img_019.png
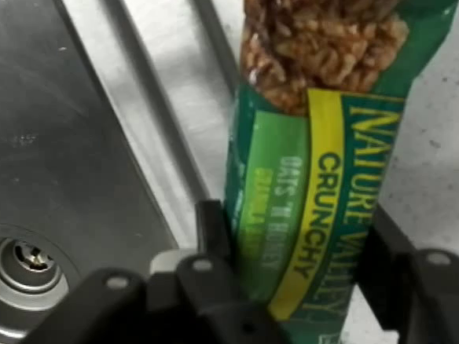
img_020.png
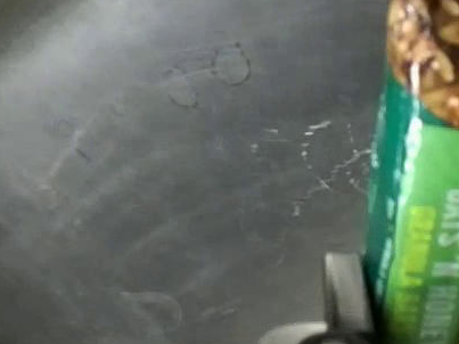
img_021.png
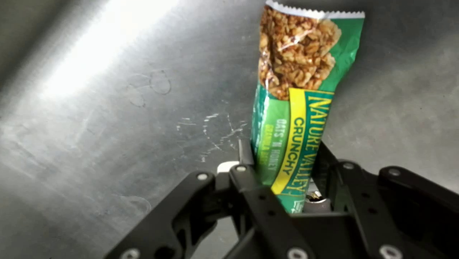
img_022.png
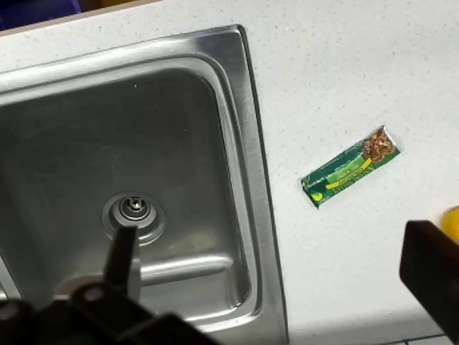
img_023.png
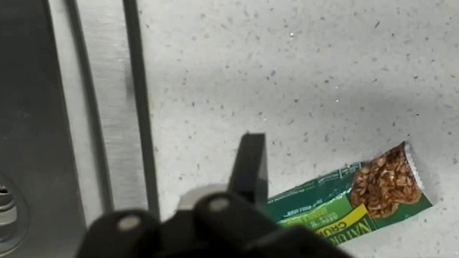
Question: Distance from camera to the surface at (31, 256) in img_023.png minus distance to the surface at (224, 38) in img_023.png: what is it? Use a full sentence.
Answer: The depth of the surface at (31, 256) in img_023.png minus the depth of the surface at (224, 38) in img_023.png comes out to 27.0 cm.

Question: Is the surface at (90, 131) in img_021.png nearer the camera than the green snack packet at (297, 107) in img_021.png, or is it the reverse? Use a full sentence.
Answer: Comparing how far the surface at (90, 131) in img_021.png and the green snack packet at (297, 107) in img_021.png are from the camera, the nearer is the green snack packet at (297, 107) in img_021.png.

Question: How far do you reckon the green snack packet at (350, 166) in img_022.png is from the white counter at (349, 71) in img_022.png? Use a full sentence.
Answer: The distance separating the green snack packet at (350, 166) in img_022.png and the white counter at (349, 71) in img_022.png is roughly 13.3 cm.

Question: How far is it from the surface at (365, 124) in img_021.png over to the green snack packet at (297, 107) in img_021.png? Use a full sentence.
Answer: The distance separating the surface at (365, 124) in img_021.png and the green snack packet at (297, 107) in img_021.png is roughly 7.5 cm.

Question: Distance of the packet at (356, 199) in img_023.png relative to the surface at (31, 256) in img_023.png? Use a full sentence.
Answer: The straight-line distance between the surface at (31, 256) in img_023.png and the packet at (356, 199) in img_023.png is 38.3 cm.

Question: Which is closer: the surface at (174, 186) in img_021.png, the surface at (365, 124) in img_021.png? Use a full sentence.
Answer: Depth-wise, of the surface at (174, 186) in img_021.png and the surface at (365, 124) in img_021.png, the nearer is the surface at (365, 124) in img_021.png.

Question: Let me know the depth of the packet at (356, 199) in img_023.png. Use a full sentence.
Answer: The packet at (356, 199) in img_023.png lies at roughly 29.3 cm from the camera.

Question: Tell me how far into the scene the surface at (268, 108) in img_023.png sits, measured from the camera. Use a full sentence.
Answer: The depth of the surface at (268, 108) in img_023.png is 30.0 cm.

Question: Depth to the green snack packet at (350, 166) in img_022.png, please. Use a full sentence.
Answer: The green snack packet at (350, 166) in img_022.png has a depth from the camera of 67.9 cm.

